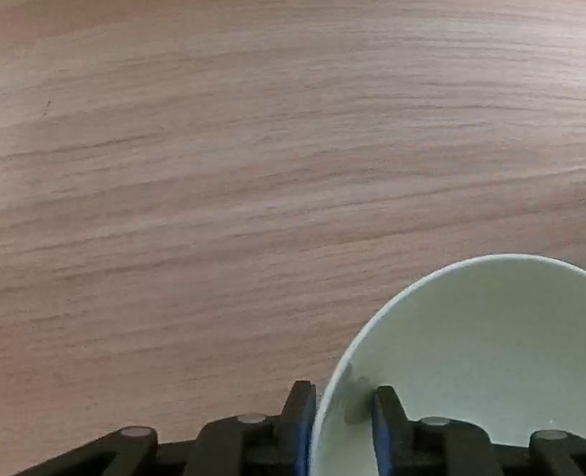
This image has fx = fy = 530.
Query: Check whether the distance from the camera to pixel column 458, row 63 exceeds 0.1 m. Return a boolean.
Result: true
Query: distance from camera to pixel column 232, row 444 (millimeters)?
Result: around 88 mm
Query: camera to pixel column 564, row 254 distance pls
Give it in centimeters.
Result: around 19.5 cm
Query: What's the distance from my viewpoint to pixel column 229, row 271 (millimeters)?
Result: around 181 mm
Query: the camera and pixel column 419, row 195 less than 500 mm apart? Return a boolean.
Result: true
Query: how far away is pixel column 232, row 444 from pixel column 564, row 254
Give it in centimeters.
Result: around 16.3 cm
